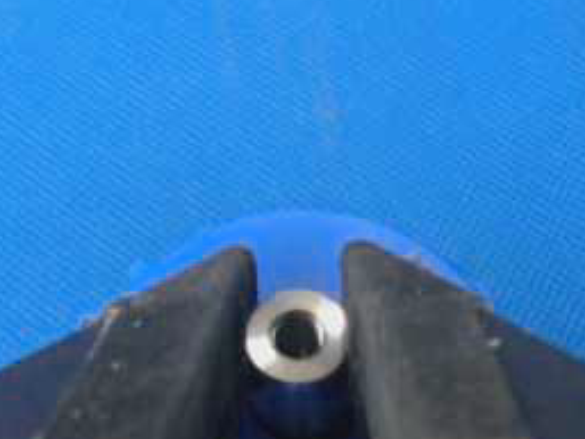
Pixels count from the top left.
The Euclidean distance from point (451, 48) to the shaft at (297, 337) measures 4.1 inches.
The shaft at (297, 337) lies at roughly 6.1 inches from the camera.
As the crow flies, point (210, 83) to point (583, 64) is 2.4 inches.
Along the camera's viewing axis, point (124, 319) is 4.9 inches out.
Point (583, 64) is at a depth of 9.7 inches.
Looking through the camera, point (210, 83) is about 9.5 inches away.
